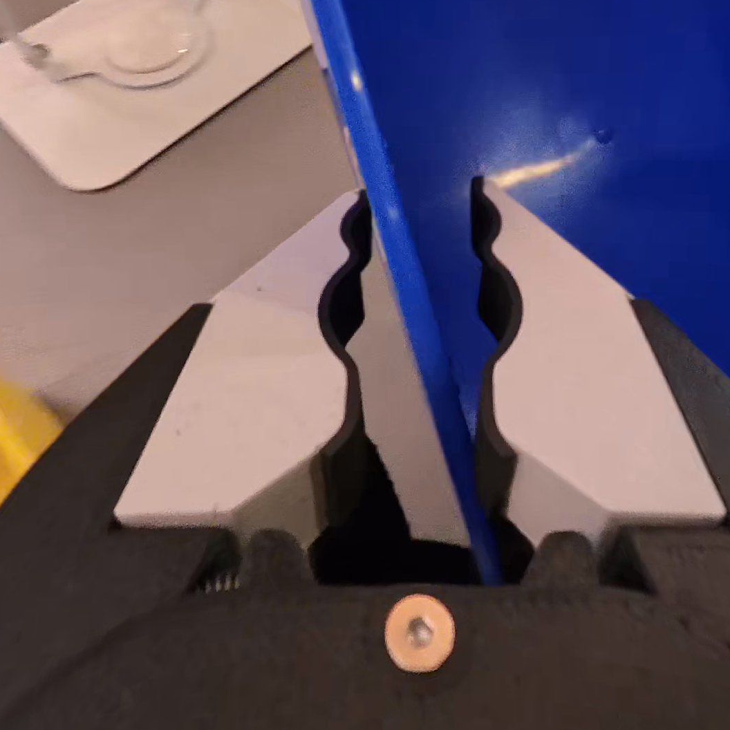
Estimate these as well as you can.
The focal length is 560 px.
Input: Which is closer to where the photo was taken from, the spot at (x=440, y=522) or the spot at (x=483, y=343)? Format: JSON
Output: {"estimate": "spot at (x=483, y=343)"}
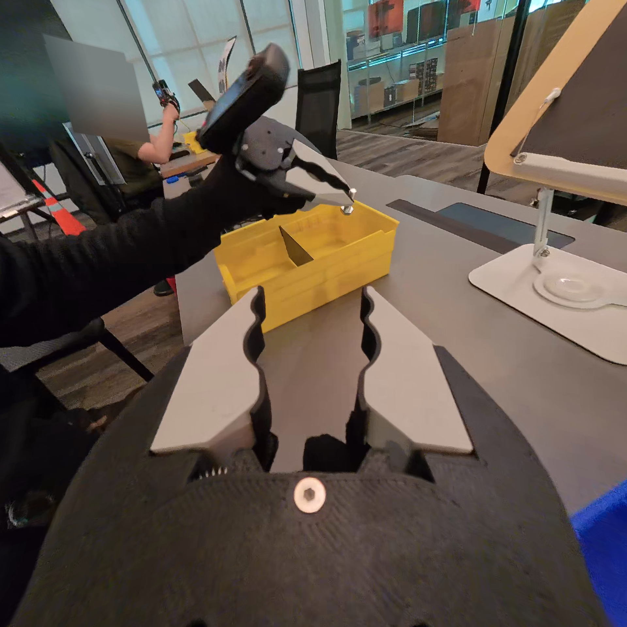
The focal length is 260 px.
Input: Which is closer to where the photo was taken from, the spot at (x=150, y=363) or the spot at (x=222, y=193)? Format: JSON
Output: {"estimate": "spot at (x=222, y=193)"}
